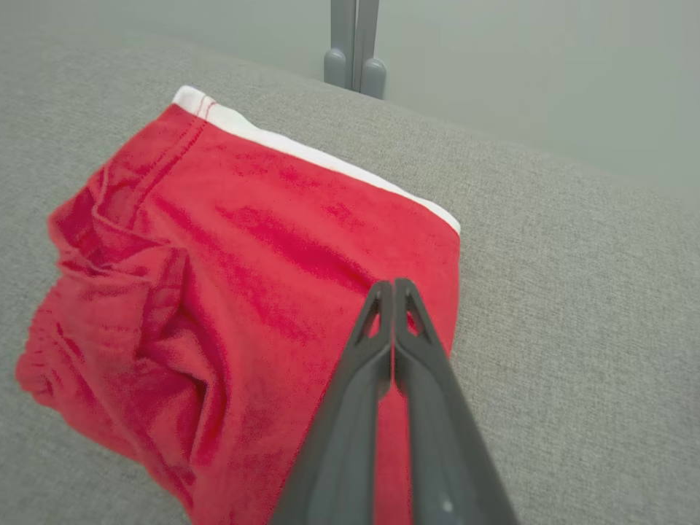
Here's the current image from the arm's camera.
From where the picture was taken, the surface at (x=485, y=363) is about 18cm away.
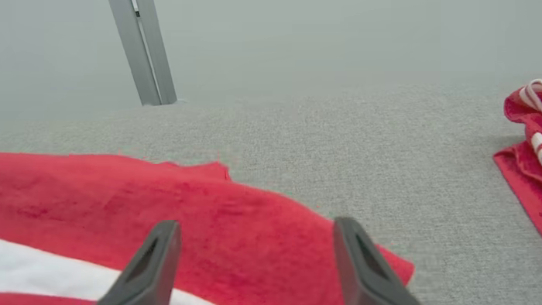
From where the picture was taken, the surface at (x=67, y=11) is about 67cm away.
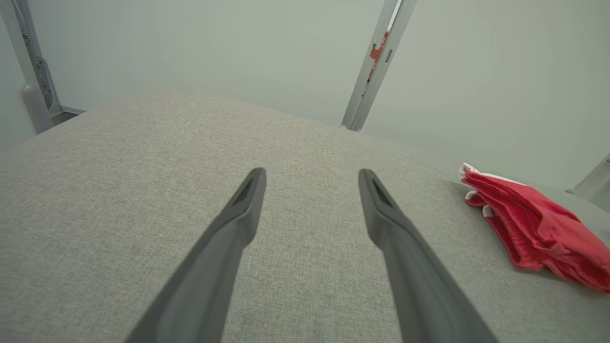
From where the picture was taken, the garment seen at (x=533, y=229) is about 23cm away.
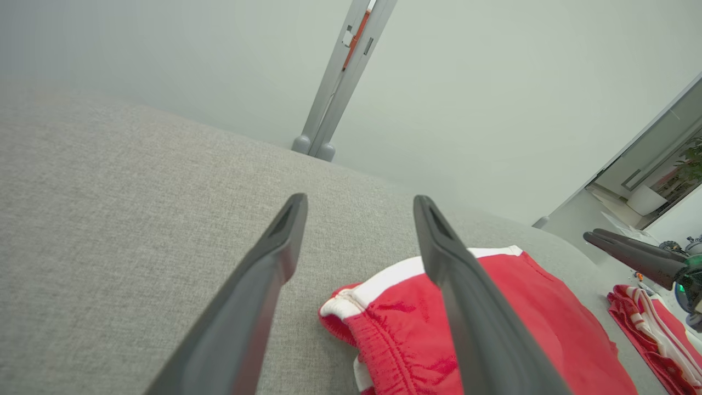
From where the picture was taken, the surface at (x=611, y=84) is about 71cm away.
